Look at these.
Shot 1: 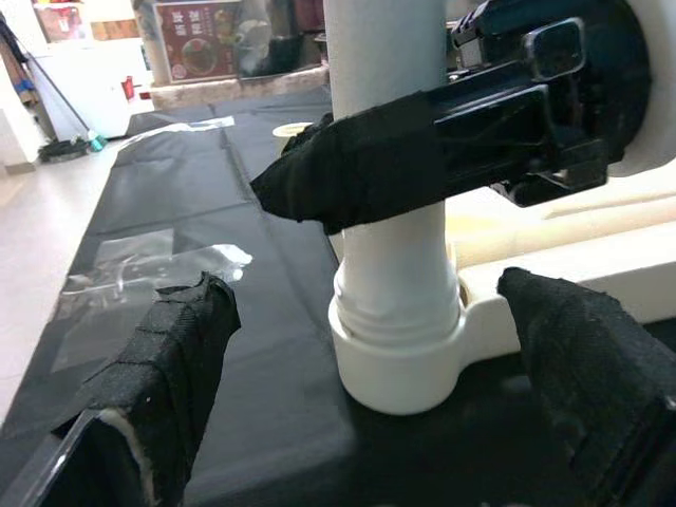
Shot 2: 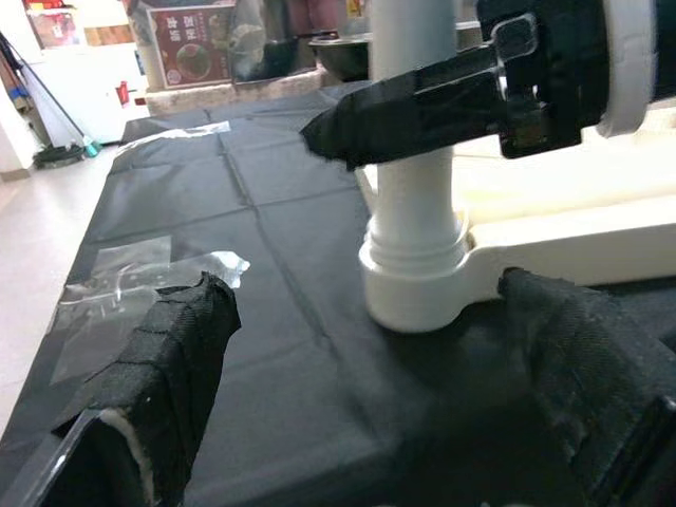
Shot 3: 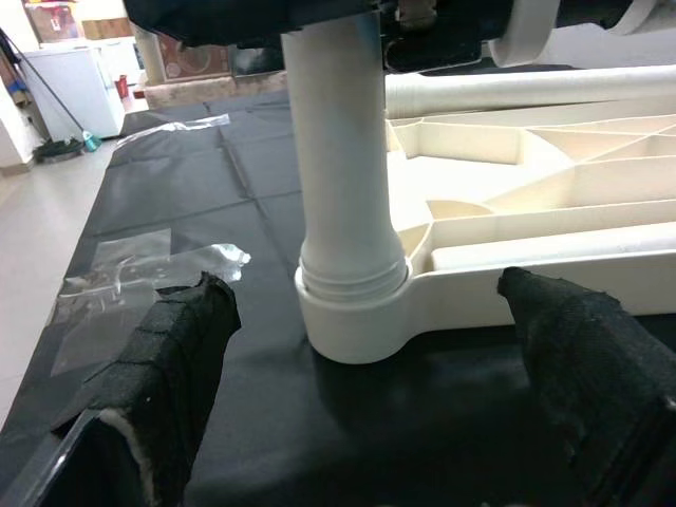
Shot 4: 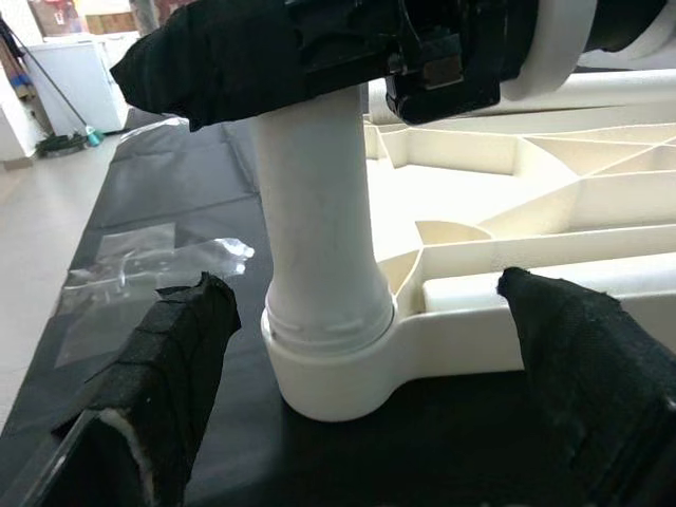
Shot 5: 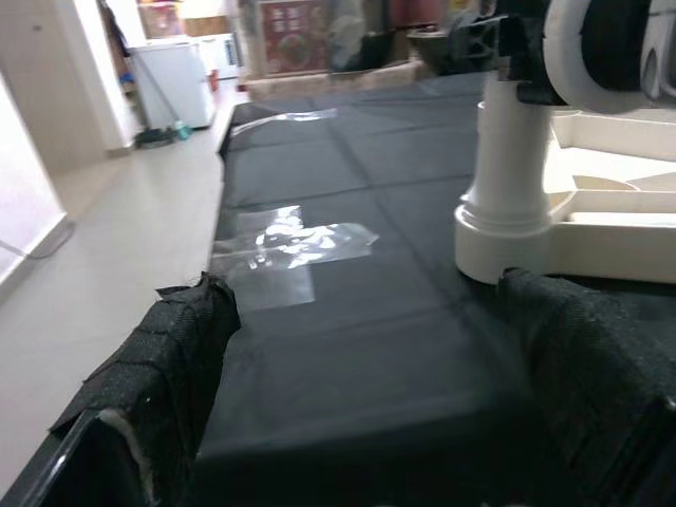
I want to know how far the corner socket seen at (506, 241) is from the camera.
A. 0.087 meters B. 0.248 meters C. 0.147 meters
B. 0.248 meters
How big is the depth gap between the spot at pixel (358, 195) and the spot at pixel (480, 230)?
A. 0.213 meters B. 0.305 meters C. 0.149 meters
C. 0.149 meters
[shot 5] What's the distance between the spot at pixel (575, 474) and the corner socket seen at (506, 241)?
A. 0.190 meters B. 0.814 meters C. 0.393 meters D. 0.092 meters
A. 0.190 meters
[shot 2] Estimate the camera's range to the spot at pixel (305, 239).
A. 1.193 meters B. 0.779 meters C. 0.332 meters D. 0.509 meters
C. 0.332 meters
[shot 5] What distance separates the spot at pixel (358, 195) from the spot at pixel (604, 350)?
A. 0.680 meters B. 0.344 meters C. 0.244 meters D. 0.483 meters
B. 0.344 meters
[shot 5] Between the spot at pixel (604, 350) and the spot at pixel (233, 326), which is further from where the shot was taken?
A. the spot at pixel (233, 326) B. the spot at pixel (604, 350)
A. the spot at pixel (233, 326)
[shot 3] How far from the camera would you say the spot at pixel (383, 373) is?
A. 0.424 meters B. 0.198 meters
B. 0.198 meters
